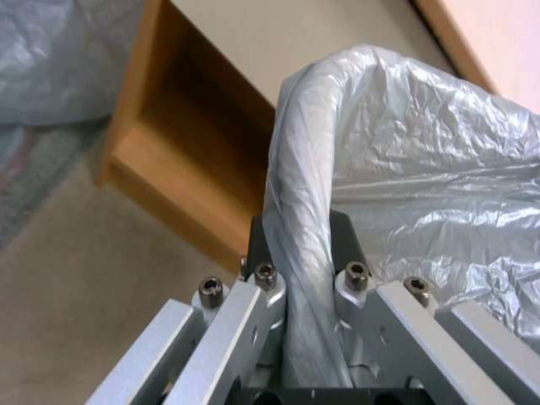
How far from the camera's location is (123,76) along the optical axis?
1.505 feet

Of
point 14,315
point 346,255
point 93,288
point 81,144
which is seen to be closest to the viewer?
point 346,255

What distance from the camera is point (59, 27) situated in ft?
1.18

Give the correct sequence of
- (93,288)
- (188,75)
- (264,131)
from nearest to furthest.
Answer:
1. (93,288)
2. (188,75)
3. (264,131)

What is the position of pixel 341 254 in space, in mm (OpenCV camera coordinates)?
(27, 15, 103)

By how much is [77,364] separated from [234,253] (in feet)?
0.79

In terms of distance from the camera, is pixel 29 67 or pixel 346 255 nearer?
pixel 346 255

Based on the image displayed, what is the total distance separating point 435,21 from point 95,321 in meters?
0.46

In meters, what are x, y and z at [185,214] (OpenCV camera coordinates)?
(-0.134, 0.015, 0.439)

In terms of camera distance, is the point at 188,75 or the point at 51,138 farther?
the point at 188,75

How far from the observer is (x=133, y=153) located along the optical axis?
0.42 meters

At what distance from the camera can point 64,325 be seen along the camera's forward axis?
341 mm

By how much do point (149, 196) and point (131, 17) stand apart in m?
0.39

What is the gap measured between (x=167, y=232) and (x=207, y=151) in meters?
0.13

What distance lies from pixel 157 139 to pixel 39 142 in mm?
164

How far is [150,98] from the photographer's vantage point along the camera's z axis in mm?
462

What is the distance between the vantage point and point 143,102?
1.379 feet

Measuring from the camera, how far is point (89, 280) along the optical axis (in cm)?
37.6

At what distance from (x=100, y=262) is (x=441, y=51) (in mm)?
459

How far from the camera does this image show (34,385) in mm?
302

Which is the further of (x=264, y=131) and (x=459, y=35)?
(x=264, y=131)

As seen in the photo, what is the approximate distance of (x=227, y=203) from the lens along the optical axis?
50.0cm

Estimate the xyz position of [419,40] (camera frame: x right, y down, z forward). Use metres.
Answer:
(0.139, -0.113, 0.252)
